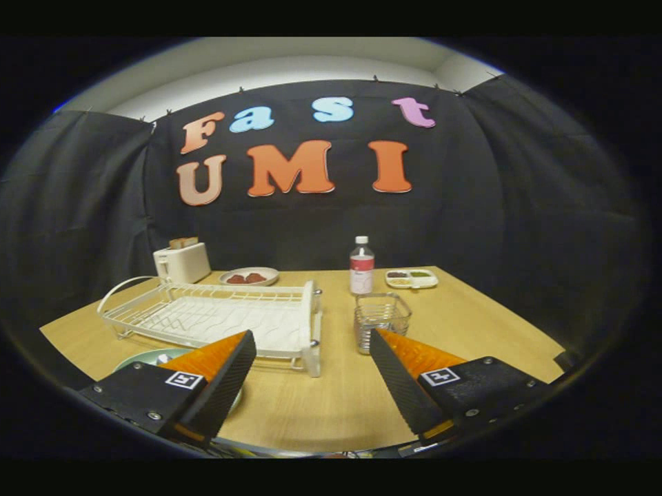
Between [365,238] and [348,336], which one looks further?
[365,238]

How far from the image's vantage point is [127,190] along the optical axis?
30.40 inches

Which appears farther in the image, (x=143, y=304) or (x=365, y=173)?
(x=365, y=173)

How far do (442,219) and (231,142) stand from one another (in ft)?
3.175

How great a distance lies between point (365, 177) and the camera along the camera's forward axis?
814mm

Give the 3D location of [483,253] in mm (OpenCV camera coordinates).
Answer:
(642, 16, 792)

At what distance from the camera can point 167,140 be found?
33.30 inches

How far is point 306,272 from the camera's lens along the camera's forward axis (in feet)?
2.762

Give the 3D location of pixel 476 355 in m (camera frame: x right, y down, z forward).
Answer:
(0.233, 0.184, 0.257)

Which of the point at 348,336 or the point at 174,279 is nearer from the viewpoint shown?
the point at 348,336

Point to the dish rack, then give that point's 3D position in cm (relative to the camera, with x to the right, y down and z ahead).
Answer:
[216,317], at (-24.8, 17.4, 42.7)

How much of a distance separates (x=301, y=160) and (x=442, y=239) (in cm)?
65.3

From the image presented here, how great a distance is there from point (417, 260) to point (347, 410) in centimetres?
72.9

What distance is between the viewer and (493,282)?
31.24 inches

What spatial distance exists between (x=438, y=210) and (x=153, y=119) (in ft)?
5.674

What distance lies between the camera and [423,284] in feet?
1.934

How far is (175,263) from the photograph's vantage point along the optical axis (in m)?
0.585

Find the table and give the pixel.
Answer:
[333,406]

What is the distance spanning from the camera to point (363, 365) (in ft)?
0.944
